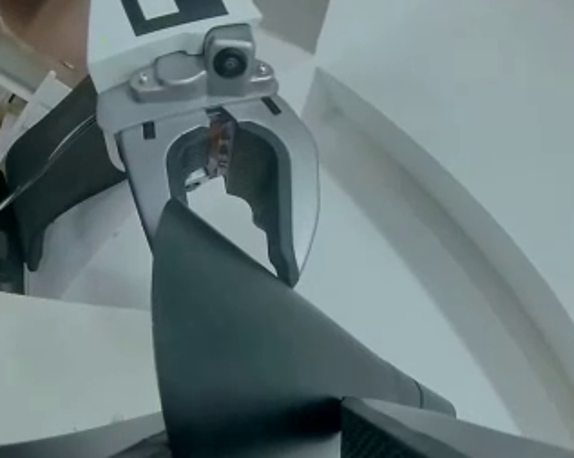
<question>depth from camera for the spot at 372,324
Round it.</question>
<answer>23 inches, roughly.</answer>
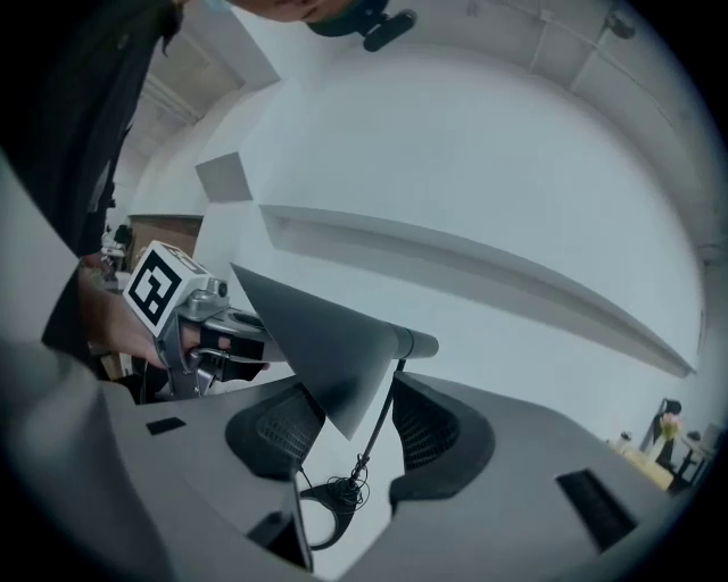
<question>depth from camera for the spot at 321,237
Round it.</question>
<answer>28 inches, roughly.</answer>
